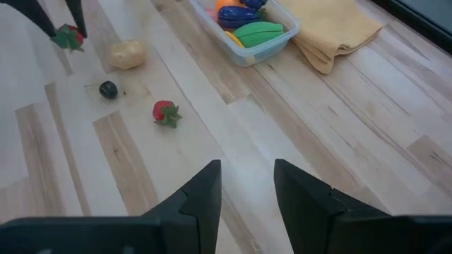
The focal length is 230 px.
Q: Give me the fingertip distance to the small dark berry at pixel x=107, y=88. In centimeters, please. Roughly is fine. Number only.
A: 29
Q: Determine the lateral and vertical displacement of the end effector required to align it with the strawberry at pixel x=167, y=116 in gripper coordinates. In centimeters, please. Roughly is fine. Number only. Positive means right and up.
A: [-9, -4]
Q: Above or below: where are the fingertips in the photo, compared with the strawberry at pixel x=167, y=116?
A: below
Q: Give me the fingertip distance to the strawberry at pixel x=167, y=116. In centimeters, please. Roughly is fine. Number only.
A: 22
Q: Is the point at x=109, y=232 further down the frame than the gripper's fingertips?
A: yes
